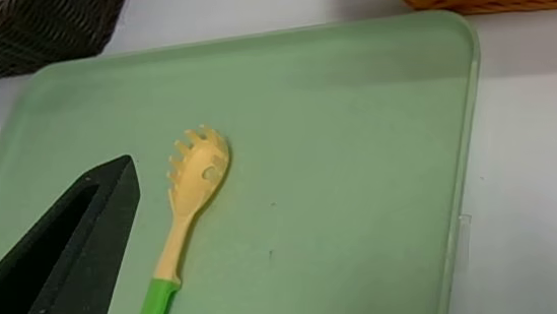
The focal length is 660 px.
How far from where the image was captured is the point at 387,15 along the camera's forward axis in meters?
0.435

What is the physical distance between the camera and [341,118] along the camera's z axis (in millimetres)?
403

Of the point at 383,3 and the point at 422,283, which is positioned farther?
the point at 383,3

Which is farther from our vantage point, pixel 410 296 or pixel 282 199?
pixel 282 199

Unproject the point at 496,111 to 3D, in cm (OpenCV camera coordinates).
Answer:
(12.1, -2.5, 36.1)

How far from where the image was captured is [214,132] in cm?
42.7

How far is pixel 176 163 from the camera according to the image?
43.1 centimetres

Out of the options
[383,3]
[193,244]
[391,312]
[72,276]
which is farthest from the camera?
[383,3]

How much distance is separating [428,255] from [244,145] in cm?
15.1

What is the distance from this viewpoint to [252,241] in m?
0.384

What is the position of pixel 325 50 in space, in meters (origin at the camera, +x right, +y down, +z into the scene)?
(0.032, -0.069, 0.440)

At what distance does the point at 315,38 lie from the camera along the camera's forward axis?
1.458ft

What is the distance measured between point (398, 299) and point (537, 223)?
7.8 centimetres

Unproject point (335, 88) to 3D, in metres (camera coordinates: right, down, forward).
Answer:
(0.036, -0.042, 0.418)

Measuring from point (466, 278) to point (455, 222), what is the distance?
0.030 m

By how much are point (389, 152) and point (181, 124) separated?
161 millimetres

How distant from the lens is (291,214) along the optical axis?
383 millimetres

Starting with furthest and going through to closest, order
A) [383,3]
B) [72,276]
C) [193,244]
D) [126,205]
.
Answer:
[383,3] → [193,244] → [126,205] → [72,276]

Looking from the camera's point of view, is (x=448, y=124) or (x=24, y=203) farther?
(x=24, y=203)

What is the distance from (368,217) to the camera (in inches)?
14.04

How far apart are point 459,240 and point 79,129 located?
31.3 cm

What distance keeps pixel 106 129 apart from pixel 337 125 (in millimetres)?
191

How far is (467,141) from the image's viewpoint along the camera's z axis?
351 millimetres
